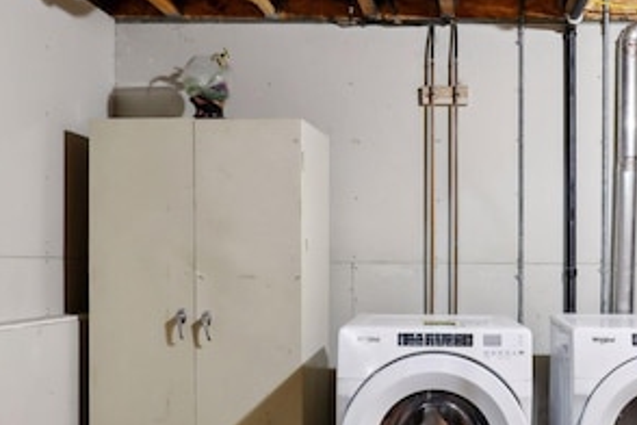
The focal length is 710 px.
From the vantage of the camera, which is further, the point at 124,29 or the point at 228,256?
the point at 124,29

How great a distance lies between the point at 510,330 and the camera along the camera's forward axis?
7.36 feet

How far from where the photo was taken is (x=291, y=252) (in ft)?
9.32

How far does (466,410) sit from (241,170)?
128 centimetres

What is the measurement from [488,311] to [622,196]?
2.68ft

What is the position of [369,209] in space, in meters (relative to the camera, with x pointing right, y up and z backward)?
(0.25, 0.01, -3.34)

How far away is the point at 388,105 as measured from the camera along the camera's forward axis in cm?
337

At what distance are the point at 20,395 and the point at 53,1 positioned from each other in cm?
156

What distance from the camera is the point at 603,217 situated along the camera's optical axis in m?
3.12

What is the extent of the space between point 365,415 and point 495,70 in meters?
1.81

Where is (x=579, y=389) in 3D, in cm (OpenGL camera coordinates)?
(86, -59, -220)

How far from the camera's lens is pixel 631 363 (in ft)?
7.09

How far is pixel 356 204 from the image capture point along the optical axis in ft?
11.0

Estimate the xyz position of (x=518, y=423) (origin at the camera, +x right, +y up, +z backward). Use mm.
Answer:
(644, -681, -2163)

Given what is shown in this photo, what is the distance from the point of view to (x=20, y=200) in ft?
9.56

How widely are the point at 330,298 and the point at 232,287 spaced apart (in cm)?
60

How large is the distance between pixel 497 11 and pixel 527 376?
1830 mm

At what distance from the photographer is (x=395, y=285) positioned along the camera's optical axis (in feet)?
10.8

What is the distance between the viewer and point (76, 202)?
324 cm

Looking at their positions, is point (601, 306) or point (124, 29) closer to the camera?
point (601, 306)

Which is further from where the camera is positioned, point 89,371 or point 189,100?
point 189,100
